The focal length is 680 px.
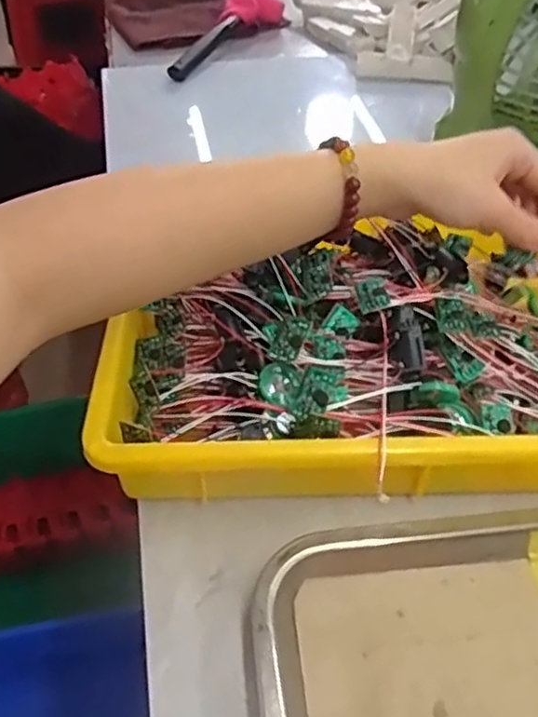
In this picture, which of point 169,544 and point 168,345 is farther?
point 168,345

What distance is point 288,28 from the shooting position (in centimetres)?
92.7

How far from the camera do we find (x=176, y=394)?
40.7cm

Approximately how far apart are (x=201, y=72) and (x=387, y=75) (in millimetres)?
219

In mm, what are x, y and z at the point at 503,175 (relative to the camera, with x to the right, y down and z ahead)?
(138, -107, 392)

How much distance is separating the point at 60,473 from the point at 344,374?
0.91 meters

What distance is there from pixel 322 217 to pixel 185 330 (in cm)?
11.8

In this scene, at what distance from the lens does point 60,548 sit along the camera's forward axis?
1142 mm

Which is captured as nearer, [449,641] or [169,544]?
[449,641]

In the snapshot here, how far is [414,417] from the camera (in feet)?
1.22

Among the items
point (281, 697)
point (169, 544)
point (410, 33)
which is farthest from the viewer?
point (410, 33)

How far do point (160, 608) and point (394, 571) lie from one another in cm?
12.5

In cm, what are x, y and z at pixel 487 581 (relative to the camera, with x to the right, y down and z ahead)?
(11.8, 12.0, 36.7)

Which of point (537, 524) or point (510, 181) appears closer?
point (537, 524)

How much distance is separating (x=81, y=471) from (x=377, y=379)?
0.90 m

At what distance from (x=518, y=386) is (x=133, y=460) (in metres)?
0.24

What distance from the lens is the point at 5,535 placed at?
3.747 feet

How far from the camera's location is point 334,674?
0.33 meters

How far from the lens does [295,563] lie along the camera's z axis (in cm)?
36.2

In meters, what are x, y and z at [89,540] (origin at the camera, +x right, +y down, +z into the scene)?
(-0.297, 0.302, 1.144)

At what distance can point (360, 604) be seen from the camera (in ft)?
1.17

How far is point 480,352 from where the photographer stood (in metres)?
0.42

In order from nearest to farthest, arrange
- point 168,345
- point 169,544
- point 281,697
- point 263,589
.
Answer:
1. point 281,697
2. point 263,589
3. point 169,544
4. point 168,345
